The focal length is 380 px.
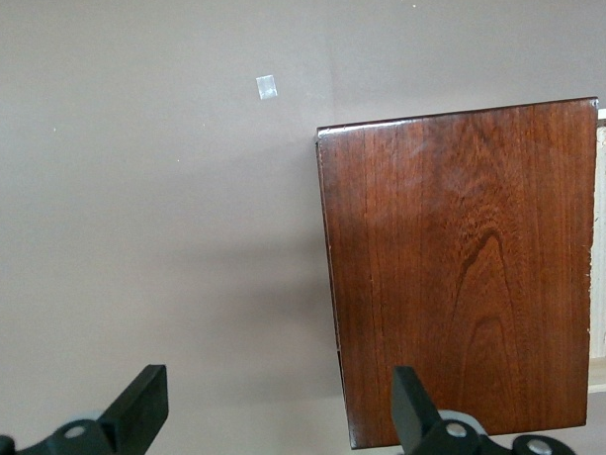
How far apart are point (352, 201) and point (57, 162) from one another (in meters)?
0.461

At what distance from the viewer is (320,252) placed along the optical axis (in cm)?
58.5

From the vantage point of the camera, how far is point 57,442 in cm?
10.0

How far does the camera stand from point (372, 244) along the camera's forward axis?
368mm

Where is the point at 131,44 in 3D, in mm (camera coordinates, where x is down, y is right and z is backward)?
(-255, -238, -531)

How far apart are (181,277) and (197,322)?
78mm

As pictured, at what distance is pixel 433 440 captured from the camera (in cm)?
10.1

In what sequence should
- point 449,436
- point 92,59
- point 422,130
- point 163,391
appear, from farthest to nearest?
point 92,59, point 422,130, point 163,391, point 449,436

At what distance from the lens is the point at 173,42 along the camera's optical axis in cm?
53.1

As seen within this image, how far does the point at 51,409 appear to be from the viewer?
63.9 cm

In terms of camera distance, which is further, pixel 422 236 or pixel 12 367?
pixel 12 367

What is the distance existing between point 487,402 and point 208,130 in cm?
49.0

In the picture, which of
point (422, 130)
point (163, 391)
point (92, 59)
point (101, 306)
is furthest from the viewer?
point (101, 306)

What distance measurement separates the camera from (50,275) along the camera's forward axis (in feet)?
1.955

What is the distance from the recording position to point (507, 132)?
1.143 feet

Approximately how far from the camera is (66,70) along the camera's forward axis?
538 mm

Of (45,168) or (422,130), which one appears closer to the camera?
(422,130)

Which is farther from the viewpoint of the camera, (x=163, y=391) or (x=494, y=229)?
(x=494, y=229)

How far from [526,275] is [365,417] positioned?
221 millimetres

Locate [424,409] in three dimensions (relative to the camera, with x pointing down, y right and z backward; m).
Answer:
(0.056, 0.037, -0.116)

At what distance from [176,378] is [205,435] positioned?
11.6 cm

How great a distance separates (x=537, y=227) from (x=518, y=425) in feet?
0.720

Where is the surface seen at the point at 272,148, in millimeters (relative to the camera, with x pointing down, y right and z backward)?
(-114, -44, -557)
